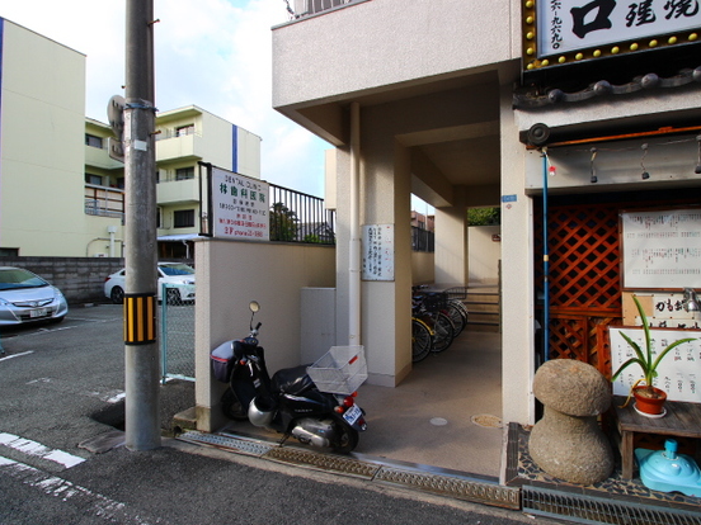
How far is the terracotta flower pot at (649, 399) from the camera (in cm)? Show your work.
Opposite edges: (633, 396), (667, 396)
Real span ≈ 25.9 cm
Apparent span = 667 − 633 = 34 px
Focal length ≈ 420 px
Depth = focal length × real span ÷ apparent span = 420 × 25.9 ÷ 34 = 319.9 cm
